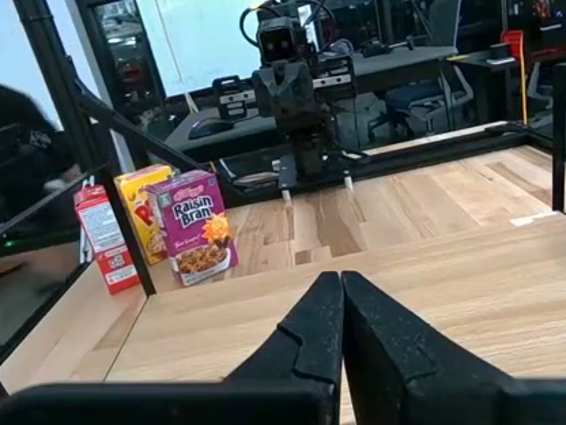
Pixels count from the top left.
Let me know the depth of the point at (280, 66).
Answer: 21.9 in
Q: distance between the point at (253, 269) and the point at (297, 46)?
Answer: 11.3 in
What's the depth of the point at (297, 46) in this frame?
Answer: 22.5 in
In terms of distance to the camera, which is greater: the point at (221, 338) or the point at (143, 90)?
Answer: the point at (143, 90)
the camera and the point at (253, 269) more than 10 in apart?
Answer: yes
